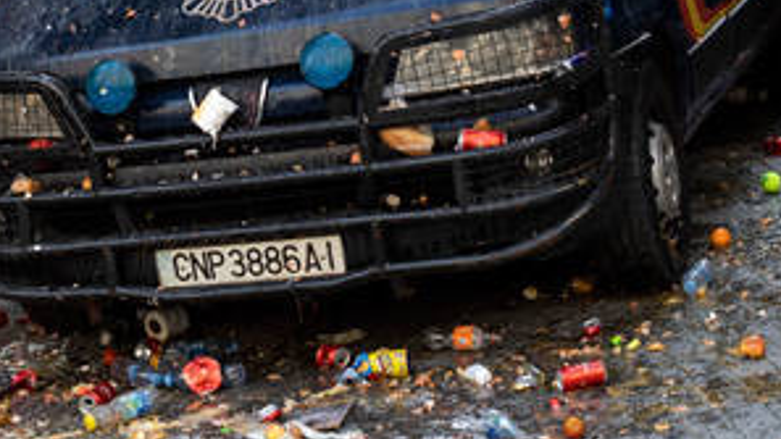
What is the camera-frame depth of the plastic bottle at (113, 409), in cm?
642.6
